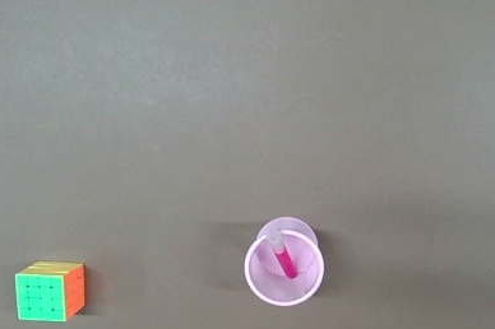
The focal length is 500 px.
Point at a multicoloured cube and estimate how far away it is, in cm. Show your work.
Location: (50, 287)
Edges: (50, 262), (50, 320)
Size in the image = 320 - 262 = 58 px
Actual size ≈ 7.7 cm
Distance from the camera = focal length * actual size / size in the image = 500 * 7.7 / 58 = 66.4 cm
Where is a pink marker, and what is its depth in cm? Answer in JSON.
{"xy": [273, 236], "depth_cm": 59.5}
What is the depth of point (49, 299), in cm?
61.0
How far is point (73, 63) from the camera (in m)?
0.613
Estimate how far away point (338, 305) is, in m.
0.678
